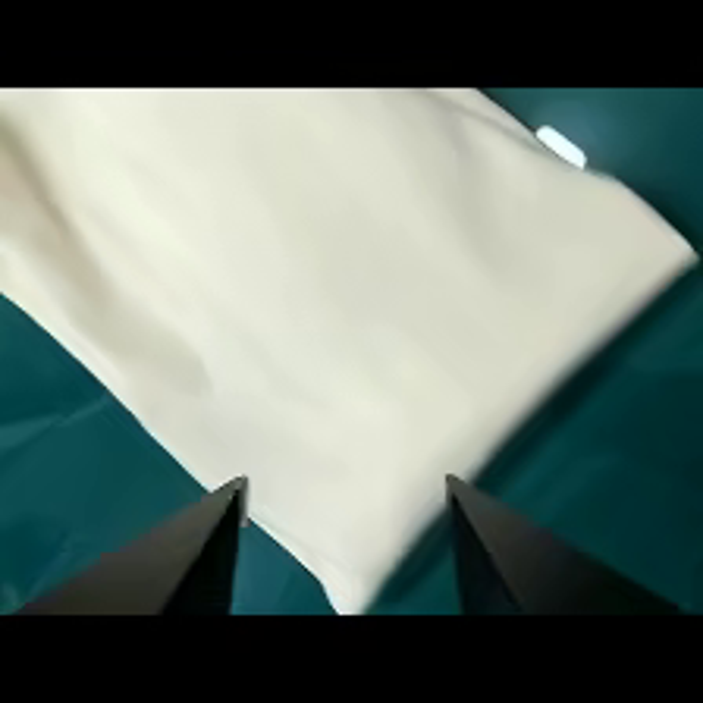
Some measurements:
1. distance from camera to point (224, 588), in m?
0.153 m
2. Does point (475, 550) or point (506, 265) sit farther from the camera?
Point (506, 265)
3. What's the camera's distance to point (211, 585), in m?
0.141 m
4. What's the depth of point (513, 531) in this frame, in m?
0.136 m
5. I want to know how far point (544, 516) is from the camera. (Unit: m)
0.282 m
